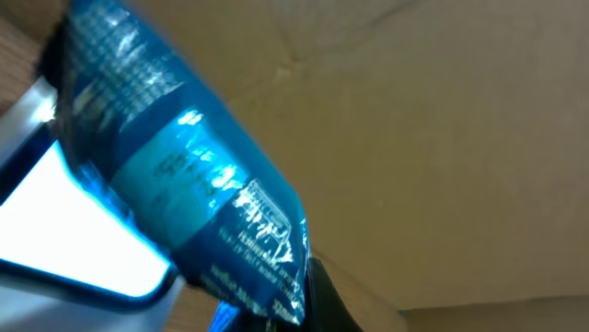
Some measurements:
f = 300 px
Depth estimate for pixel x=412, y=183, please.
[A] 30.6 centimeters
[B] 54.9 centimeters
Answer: A
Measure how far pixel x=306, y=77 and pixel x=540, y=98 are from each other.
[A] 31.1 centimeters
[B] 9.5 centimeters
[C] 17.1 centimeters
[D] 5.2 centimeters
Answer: C
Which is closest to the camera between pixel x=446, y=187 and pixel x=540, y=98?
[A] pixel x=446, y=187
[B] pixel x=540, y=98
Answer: B
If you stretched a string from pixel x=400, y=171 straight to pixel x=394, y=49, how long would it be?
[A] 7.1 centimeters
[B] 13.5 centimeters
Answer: B
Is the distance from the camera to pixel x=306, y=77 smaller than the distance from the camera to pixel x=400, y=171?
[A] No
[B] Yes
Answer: B
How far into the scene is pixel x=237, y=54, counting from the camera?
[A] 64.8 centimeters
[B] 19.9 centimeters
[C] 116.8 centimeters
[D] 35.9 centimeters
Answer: B
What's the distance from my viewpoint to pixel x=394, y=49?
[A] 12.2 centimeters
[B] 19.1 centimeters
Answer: B
